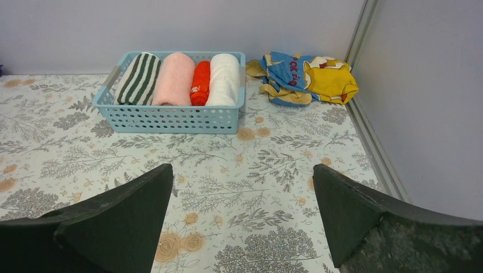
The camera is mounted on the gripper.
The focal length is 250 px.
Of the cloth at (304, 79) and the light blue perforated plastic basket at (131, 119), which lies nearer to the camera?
light blue perforated plastic basket
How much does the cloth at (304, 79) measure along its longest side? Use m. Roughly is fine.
0.27
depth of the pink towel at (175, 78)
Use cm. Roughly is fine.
53
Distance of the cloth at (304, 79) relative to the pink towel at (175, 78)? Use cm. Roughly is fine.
30
